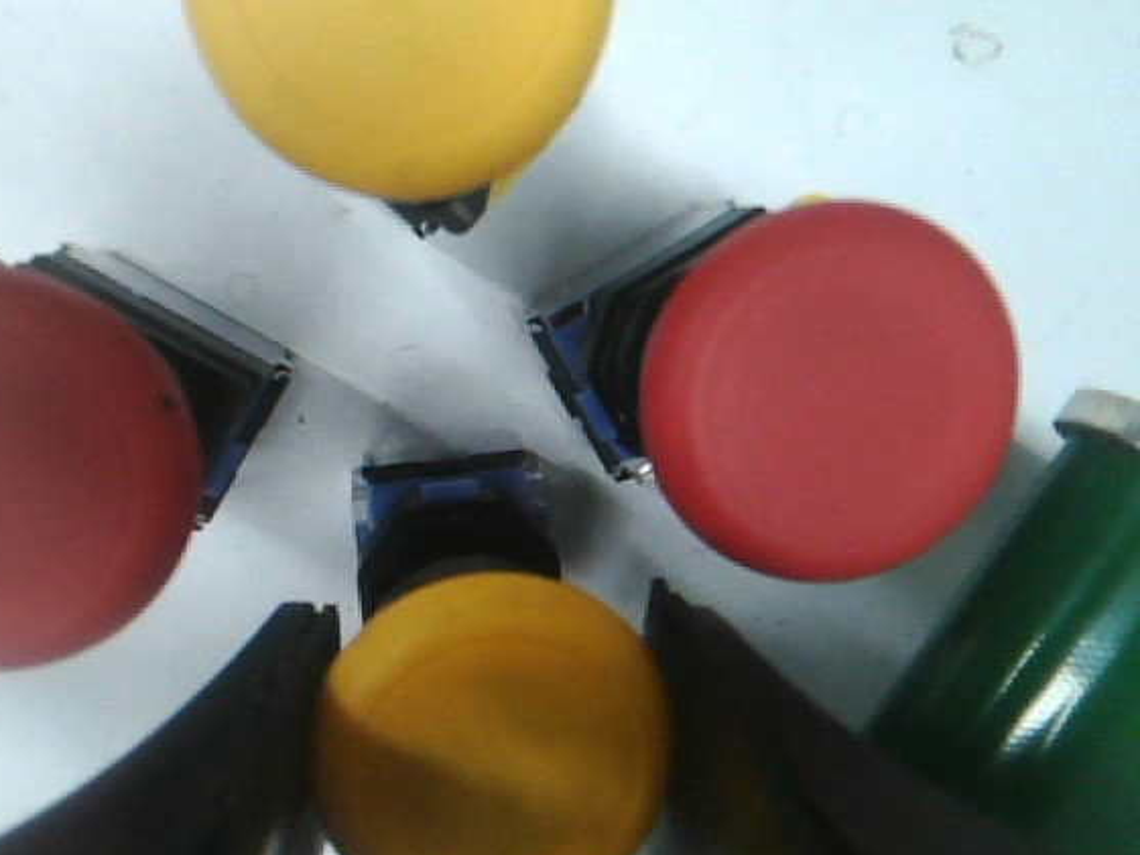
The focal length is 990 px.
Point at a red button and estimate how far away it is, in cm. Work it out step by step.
Location: (5, 462)
Opposite edges: (22, 271), (22, 667)
Apparent size = 667 - 271 = 396 px
Actual size ~ 3.7 cm
Distance from the camera = focal length * actual size / apparent size = 990 * 3.7 / 396 = 9.2 cm
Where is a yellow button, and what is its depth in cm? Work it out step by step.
Location: (494, 746)
Opposite edges: (315, 748), (669, 748)
Apparent size = 669 - 315 = 354 px
Actual size ~ 3.7 cm
Distance from the camera = focal length * actual size / apparent size = 990 * 3.7 / 354 = 10.3 cm
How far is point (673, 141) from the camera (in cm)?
16.7
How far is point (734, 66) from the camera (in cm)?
16.6
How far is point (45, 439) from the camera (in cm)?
9.1
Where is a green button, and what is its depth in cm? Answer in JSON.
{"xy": [1021, 691], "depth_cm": 11.6}
